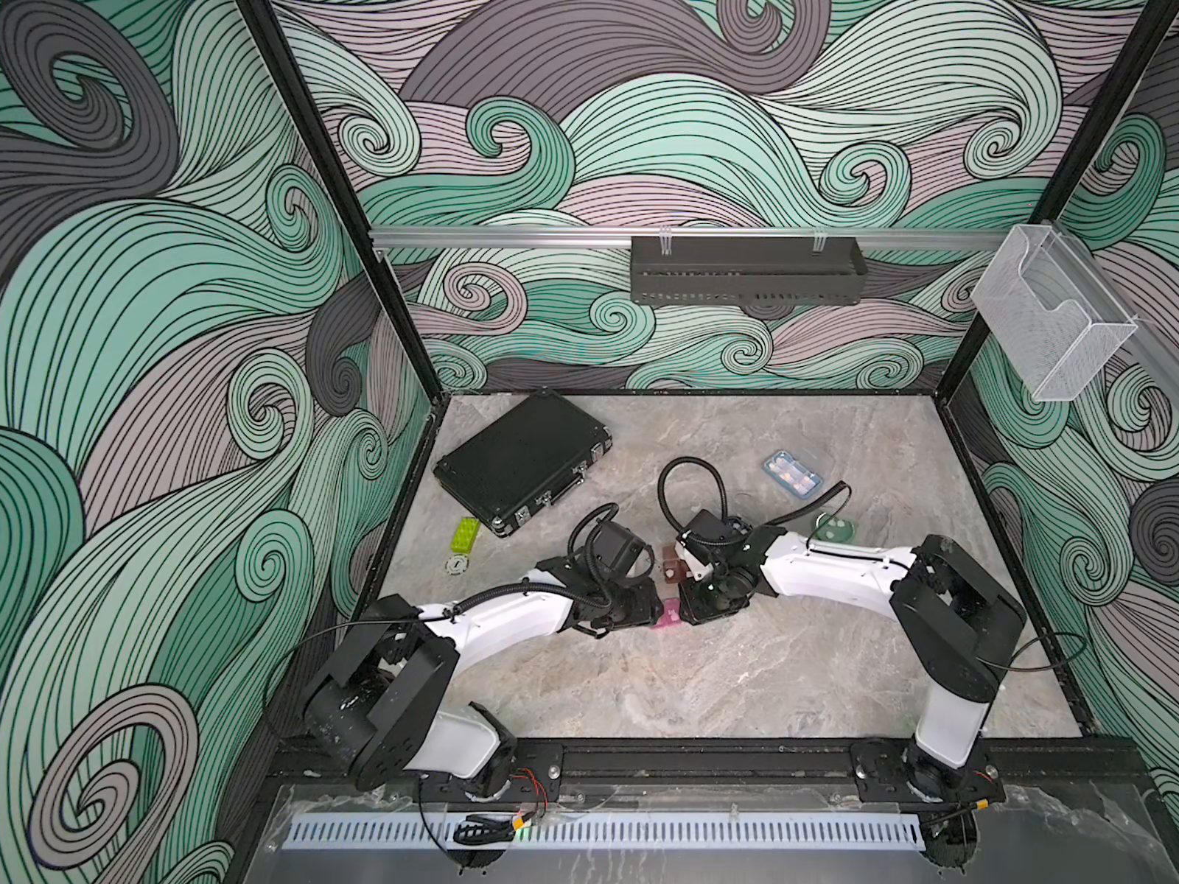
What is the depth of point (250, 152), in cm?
72.9
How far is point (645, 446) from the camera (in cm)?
114.6
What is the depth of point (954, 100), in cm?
82.6
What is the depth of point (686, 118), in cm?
83.8
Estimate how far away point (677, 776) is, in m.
0.76
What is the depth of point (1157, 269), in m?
0.74
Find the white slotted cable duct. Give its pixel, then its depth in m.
(414, 832), 0.707 m
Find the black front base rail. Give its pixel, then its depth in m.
(1032, 769), 0.764 m
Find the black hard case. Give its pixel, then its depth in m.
(508, 471), 1.023 m
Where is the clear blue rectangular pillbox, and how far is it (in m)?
(798, 477), 1.079 m
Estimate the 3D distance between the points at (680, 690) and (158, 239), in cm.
87.6
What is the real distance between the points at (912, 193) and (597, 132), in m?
0.55
